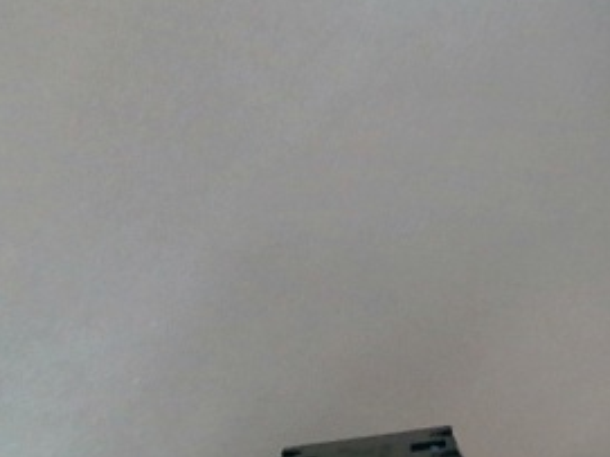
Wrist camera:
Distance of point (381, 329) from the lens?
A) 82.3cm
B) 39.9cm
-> B)
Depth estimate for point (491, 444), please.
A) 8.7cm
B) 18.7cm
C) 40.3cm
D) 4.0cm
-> C)
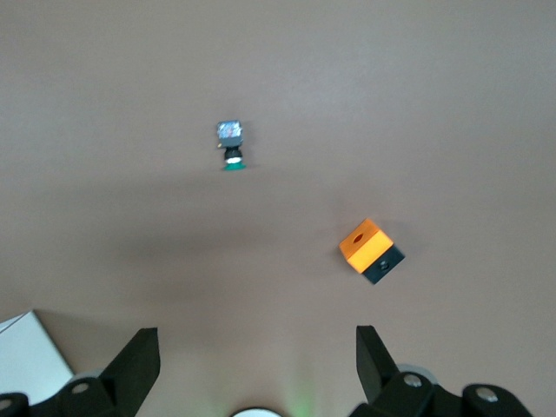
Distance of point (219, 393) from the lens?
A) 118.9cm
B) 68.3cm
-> B)
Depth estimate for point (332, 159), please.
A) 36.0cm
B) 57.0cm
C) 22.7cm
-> B)
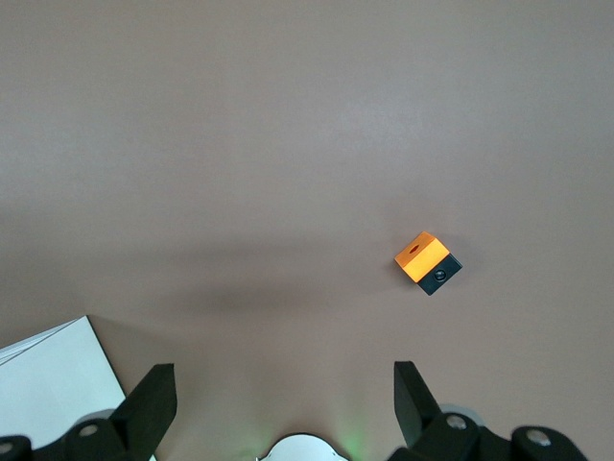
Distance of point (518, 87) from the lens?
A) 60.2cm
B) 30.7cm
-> A)
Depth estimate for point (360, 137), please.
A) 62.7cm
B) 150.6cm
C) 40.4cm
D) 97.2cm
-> A)
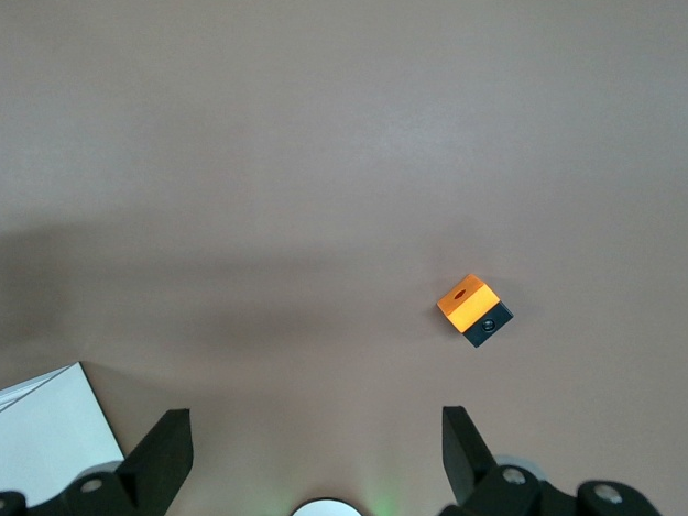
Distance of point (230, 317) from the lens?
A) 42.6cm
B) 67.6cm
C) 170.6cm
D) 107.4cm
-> B)
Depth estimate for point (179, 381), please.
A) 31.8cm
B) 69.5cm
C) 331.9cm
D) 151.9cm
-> B)
